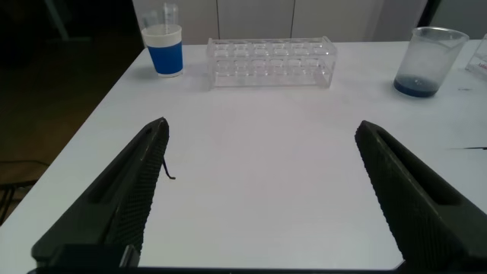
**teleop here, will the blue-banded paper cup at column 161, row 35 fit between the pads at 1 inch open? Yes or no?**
No.

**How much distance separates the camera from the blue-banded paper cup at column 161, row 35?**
49.1 centimetres.

